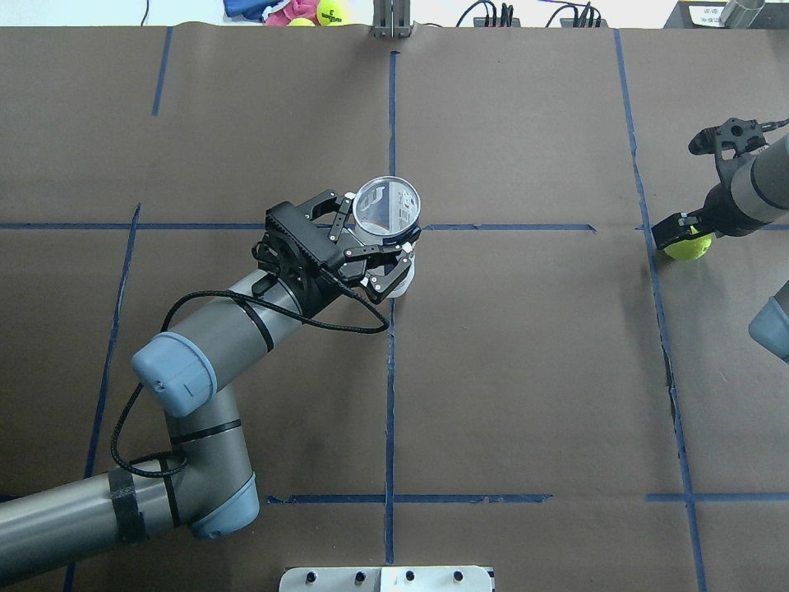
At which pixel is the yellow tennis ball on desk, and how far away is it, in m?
(328, 12), 1.124 m
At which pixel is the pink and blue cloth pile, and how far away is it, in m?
(268, 12), 1.159 m
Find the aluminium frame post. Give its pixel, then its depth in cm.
(391, 18), 99.1 cm
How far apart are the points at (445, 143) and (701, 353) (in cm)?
50.7
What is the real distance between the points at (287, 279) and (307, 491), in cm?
33.5
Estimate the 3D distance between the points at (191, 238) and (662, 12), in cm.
104.0
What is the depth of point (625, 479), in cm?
76.6
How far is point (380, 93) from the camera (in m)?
0.987
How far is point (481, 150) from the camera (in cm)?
94.7
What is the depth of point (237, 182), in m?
0.927
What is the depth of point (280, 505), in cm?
75.5
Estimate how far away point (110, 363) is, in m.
0.816
